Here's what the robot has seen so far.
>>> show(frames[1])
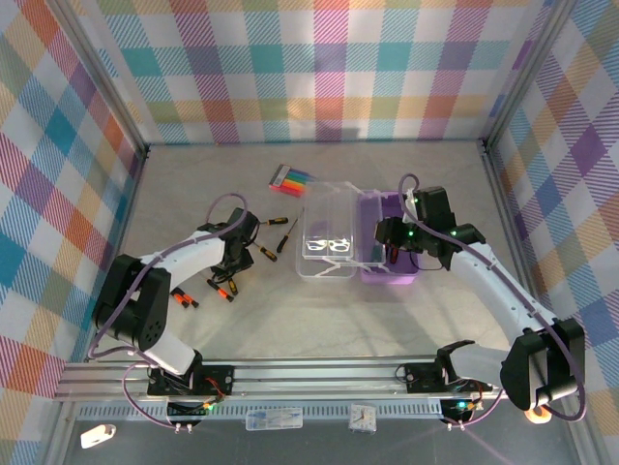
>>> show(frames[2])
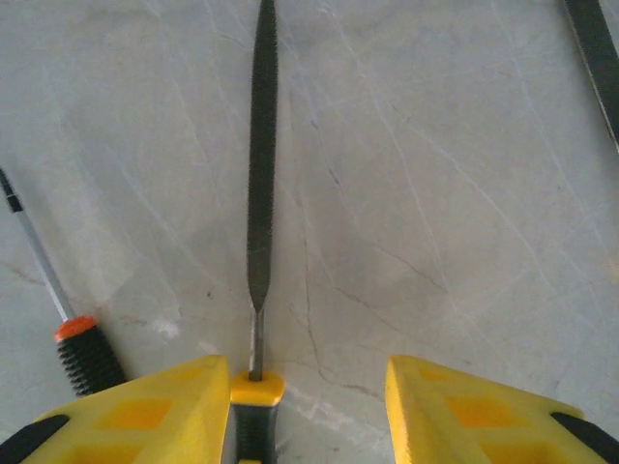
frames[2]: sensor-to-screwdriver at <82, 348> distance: 11.0 cm
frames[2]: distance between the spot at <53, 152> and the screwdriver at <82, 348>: 5.9 cm
